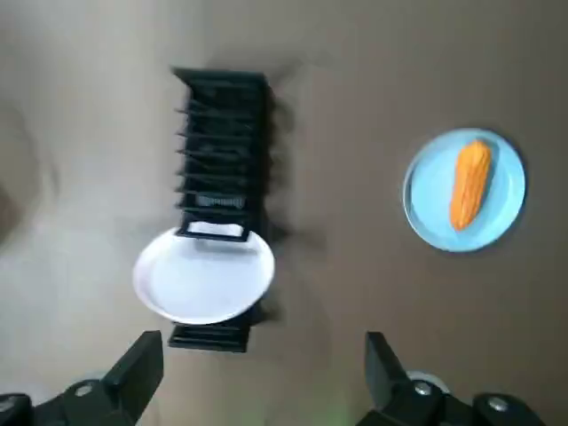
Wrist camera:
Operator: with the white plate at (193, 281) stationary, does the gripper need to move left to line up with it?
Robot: Yes
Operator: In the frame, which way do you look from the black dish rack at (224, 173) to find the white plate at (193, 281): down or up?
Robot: Down
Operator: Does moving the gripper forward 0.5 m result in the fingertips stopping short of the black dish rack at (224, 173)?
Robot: No
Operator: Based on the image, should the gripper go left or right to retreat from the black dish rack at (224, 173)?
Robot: Right
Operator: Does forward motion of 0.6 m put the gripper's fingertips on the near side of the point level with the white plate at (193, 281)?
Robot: No
